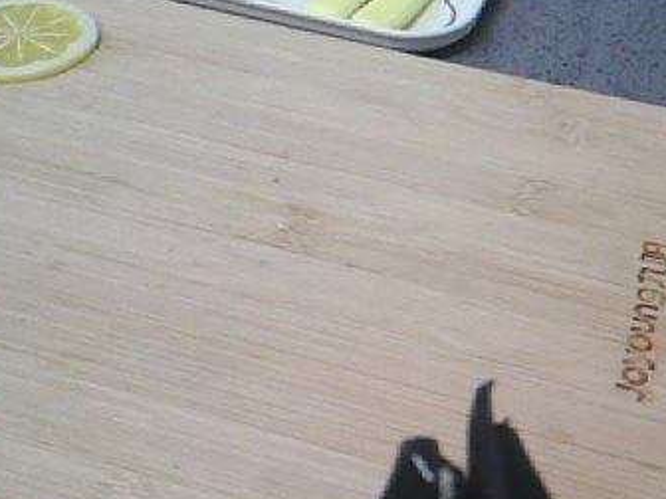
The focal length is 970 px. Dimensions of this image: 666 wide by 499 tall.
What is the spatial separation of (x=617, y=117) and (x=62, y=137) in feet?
0.687

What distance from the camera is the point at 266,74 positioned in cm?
39.6

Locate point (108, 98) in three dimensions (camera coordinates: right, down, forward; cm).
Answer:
(-8.4, -5.7, 38.3)

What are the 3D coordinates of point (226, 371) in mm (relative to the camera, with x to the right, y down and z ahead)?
(-30, 35, 286)

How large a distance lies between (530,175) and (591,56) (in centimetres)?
12.2

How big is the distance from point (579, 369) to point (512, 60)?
0.649 ft

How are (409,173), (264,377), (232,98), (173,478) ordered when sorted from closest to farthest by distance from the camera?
(173,478) < (264,377) < (409,173) < (232,98)

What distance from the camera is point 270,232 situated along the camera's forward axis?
0.329m

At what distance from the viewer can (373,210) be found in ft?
1.102

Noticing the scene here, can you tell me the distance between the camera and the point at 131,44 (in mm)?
411

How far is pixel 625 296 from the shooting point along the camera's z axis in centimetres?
30.6

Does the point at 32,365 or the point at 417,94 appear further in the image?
the point at 417,94

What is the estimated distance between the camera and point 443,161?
0.356 metres

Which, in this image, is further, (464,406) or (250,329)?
(250,329)

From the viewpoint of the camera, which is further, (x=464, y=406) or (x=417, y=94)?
(x=417, y=94)

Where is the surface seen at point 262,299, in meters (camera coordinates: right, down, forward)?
(-0.021, 0.016, 0.306)

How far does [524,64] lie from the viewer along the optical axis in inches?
17.18

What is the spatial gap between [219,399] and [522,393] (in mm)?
86

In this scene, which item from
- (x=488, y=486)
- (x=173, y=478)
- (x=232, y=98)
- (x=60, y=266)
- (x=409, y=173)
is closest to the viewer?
(x=488, y=486)

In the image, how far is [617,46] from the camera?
1.476ft

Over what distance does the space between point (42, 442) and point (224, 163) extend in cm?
12.3

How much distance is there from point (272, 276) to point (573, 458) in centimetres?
11.1

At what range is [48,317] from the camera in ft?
0.990
